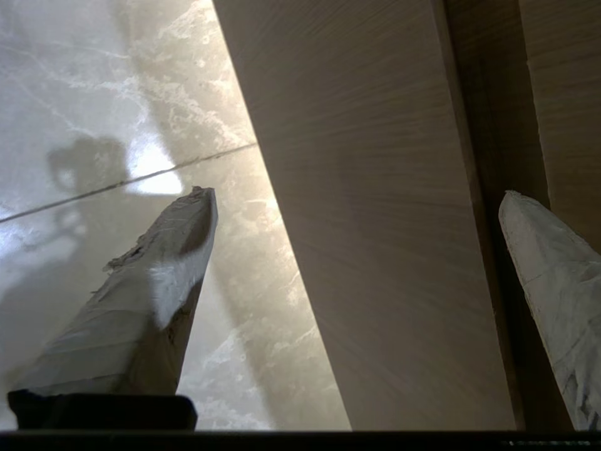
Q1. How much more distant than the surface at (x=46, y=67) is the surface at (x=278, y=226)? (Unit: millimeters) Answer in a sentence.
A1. The depth of the surface at (x=278, y=226) minus the depth of the surface at (x=46, y=67) comes out to 98 mm.

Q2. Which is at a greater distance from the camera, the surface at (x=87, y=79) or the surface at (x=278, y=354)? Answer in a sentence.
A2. Of the two, the surface at (x=87, y=79) and the surface at (x=278, y=354), the farther is the surface at (x=278, y=354).

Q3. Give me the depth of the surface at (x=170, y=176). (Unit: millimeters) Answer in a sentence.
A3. In camera coordinates, the surface at (x=170, y=176) has a depth of 477 mm.

